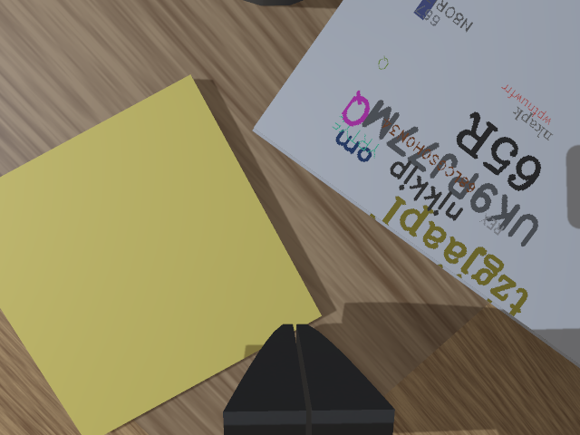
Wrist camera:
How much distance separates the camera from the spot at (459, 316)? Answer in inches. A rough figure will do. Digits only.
7

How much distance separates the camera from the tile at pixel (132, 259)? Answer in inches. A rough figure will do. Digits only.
6

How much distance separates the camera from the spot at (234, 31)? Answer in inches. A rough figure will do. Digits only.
6

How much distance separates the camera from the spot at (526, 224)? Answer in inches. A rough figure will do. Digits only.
6

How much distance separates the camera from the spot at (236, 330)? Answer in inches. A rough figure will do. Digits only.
6

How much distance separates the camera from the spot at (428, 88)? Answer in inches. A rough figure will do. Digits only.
6

